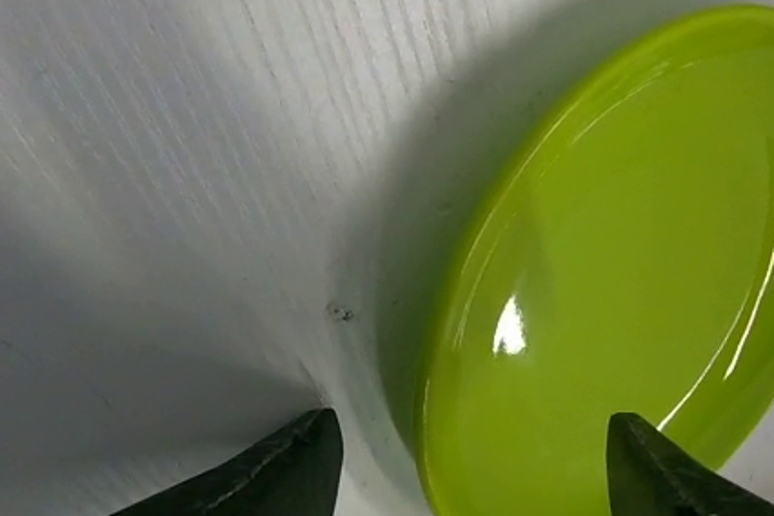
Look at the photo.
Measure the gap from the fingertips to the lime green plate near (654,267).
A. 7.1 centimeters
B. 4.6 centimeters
A
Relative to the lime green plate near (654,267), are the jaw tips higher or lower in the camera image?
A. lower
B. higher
A
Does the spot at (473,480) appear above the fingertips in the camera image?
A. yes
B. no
B
